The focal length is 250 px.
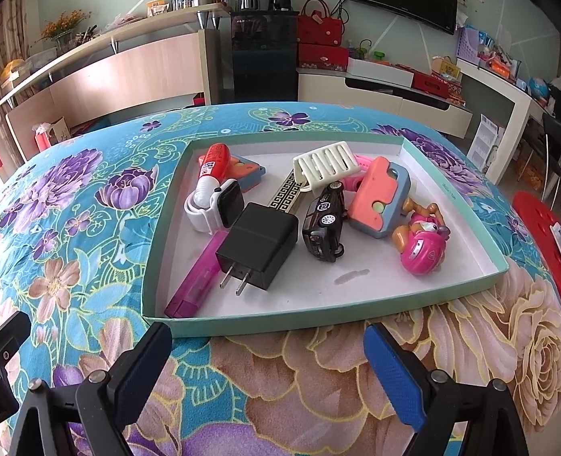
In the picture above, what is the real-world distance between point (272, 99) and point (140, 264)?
1269mm

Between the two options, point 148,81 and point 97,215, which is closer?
point 97,215

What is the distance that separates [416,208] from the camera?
0.617 feet

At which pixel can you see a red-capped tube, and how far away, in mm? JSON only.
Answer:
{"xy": [213, 167], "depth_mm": 209}

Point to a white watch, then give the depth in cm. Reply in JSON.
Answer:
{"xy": [213, 209], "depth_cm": 18.5}

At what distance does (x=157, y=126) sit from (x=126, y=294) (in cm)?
33.6

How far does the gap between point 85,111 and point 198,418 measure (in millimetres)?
1881

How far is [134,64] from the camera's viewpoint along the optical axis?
3.403 feet

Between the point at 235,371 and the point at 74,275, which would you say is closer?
the point at 235,371

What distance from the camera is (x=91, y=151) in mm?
344

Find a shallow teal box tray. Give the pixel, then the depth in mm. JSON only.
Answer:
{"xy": [307, 321], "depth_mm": 137}

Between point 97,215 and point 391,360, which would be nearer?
point 391,360

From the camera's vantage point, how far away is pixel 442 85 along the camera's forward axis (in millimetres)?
1245

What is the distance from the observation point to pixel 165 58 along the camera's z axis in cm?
106.6

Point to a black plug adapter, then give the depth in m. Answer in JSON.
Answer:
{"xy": [257, 245], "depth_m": 0.162}

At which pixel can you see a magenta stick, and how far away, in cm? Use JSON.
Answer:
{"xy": [197, 283], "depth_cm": 16.0}

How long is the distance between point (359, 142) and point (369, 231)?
6.52 inches

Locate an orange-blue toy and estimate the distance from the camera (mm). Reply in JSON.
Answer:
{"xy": [379, 190], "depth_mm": 197}

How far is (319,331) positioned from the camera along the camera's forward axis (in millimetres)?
148

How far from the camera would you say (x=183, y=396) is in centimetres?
11.3

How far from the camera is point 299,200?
0.727 ft

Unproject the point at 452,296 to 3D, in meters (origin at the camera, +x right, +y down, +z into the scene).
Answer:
(0.134, 0.048, 0.151)

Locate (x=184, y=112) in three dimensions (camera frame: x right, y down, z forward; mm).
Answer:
(-178, -227, 411)
